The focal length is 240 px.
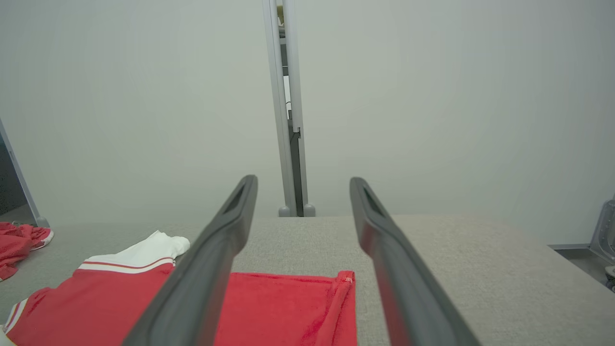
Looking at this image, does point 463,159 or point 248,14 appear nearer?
point 248,14

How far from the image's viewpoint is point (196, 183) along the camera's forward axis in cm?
82.4

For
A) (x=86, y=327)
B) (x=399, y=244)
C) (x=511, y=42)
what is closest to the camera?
(x=399, y=244)

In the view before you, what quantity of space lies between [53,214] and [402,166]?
1382mm

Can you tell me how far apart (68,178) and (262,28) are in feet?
2.99

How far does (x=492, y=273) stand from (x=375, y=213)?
12.49 inches

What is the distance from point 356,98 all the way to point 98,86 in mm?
825

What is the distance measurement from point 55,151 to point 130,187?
314 millimetres

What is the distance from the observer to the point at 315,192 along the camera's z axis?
815 millimetres

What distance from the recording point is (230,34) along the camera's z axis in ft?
2.15

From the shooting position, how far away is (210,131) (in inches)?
29.78

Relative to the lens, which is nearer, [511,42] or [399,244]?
[399,244]

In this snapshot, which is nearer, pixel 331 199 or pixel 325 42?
pixel 325 42

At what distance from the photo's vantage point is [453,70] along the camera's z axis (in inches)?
25.44

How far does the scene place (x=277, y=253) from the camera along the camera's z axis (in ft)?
1.19

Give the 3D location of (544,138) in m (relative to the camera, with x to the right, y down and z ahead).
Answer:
(0.700, -0.156, 0.683)

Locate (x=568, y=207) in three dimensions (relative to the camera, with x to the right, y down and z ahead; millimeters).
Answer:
(855, 56, 747)

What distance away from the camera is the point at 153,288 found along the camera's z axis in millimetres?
297

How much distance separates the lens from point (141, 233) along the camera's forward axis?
0.45 meters

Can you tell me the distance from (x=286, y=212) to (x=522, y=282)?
2.106 feet

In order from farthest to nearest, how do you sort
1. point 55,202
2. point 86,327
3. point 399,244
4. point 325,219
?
point 55,202 → point 325,219 → point 86,327 → point 399,244

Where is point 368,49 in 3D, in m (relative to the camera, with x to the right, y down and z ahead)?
(0.163, -0.389, 0.647)

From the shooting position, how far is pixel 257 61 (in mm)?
675
